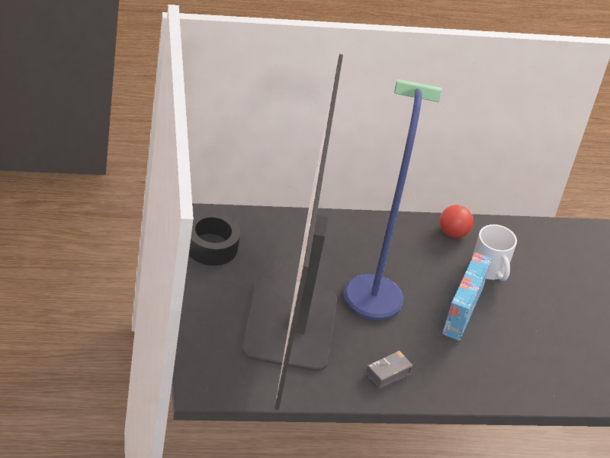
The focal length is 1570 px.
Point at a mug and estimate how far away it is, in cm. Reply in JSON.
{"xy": [497, 249], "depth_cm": 325.5}
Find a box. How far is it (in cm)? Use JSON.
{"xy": [389, 369], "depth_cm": 304.8}
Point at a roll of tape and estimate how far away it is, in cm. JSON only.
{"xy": [214, 249], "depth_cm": 319.0}
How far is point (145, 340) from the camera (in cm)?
328.4
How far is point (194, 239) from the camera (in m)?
3.200
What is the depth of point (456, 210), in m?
3.353
